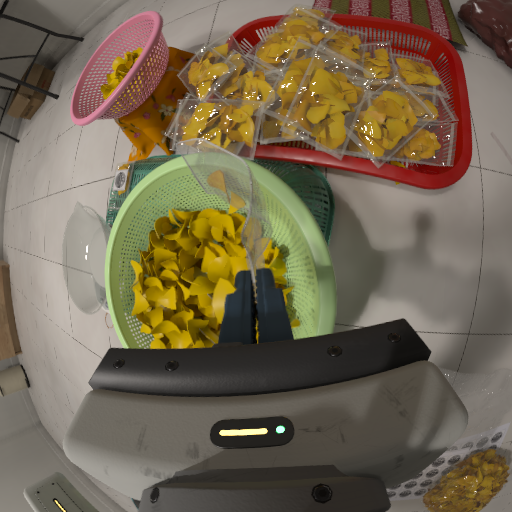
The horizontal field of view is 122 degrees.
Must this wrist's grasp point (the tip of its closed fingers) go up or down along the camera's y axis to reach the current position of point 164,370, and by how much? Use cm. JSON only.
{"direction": "down", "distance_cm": 1.8}

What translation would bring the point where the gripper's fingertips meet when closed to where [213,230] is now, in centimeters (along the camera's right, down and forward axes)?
(-5.8, -5.3, 16.6)

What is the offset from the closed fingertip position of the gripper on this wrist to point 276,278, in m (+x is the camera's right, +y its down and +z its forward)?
(0.026, 0.011, 0.140)

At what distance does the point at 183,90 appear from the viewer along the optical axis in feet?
1.335

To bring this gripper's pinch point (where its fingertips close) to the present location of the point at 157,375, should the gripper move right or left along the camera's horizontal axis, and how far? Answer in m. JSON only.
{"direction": "left", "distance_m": 0.030}

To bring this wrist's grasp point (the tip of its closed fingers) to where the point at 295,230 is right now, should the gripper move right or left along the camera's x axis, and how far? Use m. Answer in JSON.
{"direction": "right", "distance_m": 0.039}

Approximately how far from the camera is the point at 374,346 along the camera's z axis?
64mm

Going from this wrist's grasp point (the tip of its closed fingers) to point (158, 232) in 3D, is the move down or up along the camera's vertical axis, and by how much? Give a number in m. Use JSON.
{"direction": "up", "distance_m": 0.051}

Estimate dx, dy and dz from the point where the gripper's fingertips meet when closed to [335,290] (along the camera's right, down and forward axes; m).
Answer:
(0.070, 0.013, 0.040)

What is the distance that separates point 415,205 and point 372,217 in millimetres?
81

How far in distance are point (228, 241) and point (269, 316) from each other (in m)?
0.220

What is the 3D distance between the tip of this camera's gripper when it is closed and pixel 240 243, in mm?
169

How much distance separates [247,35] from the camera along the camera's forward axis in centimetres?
34.9

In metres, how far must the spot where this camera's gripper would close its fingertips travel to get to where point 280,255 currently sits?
0.137

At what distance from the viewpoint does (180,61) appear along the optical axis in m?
0.372

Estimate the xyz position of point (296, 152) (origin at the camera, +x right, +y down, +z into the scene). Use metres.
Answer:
(0.057, -0.147, 0.317)

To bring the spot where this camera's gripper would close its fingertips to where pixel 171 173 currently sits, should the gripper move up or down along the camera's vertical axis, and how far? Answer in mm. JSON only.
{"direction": "up", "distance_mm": 117}

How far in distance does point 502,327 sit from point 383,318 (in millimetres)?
265

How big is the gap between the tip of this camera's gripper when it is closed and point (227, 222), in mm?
158

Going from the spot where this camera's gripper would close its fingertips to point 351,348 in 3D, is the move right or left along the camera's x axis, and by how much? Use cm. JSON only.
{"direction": "right", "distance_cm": 2.9}
